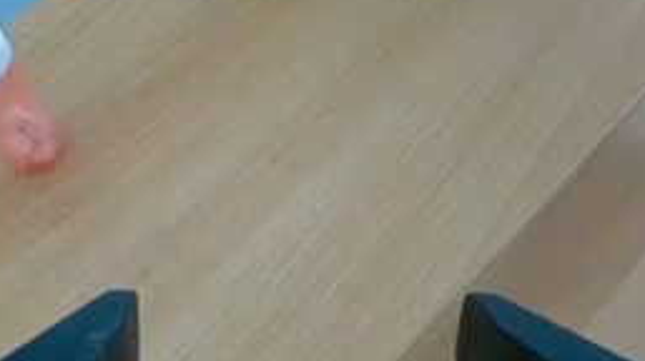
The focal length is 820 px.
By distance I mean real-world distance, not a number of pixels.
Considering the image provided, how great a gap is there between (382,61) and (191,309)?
110 millimetres

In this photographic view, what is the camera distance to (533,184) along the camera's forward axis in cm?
27.0

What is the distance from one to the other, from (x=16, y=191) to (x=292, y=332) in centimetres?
11.1

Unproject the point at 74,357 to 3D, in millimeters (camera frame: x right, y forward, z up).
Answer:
(-26, 82, -19)

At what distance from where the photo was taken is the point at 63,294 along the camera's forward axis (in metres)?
0.26

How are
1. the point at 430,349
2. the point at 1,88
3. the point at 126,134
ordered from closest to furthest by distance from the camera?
the point at 1,88, the point at 126,134, the point at 430,349

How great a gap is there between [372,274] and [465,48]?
8.9cm

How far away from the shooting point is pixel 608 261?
0.41 m

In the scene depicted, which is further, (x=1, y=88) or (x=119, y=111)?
(x=119, y=111)

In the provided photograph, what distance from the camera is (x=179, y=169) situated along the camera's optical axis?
0.914ft

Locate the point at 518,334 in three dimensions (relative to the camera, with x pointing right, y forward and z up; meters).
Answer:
(0.022, 0.094, -0.017)

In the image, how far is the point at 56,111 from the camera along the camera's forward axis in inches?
11.46

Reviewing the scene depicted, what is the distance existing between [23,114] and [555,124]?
0.17 m

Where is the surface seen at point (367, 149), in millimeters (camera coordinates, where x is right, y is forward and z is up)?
(14, 278, 10)

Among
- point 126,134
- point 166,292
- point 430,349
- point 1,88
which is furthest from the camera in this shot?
point 430,349

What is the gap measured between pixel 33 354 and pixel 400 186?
19.8cm

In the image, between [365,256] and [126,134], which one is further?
[126,134]

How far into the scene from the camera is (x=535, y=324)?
0.10m

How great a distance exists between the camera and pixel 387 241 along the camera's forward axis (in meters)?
0.26

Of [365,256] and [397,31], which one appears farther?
[397,31]

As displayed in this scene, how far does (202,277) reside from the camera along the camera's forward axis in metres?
0.26

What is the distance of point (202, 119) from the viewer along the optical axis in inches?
11.28
